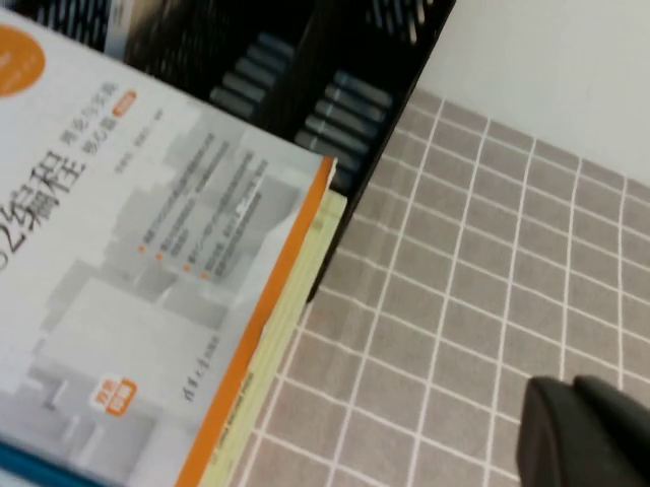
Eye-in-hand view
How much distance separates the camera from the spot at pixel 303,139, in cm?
54 centimetres
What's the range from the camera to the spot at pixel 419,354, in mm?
448 millimetres
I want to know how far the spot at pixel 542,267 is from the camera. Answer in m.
0.53 metres
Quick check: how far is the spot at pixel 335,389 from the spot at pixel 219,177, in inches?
7 inches
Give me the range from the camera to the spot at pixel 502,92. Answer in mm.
606 millimetres
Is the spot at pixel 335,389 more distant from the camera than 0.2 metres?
yes
